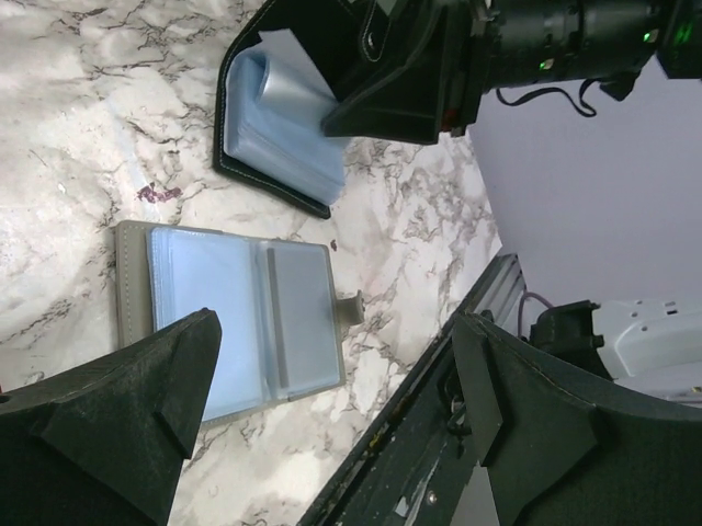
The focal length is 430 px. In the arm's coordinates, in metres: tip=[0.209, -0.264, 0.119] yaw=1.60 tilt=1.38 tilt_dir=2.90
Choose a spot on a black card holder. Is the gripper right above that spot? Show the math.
Black card holder: at (325, 26)
Going straight down, the gripper lands at: (162, 355)
Error right in the image ≈ 0.034 m
Error up in the image ≈ 0.205 m
Image right, in the arm's axes = (cos(yaw), sin(yaw)) = (cos(1.60), sin(1.60)) = (-0.029, 1.000)
Image up, in the arm's axes = (-sin(yaw), cos(yaw)) = (-1.000, -0.029)
Move = error right × image right + error up × image up = 0.034 × (-0.029, 1.000) + 0.205 × (-1.000, -0.029) = (-0.206, 0.028) m
Goal = tip + move = (0.209, -0.264) + (-0.206, 0.028) = (0.003, -0.236) m
Length of the move = √((-0.206)² + 0.028²) = 0.208 m
Lined up (within 0.02 m)? 0.208 ≥ 0.02, so no
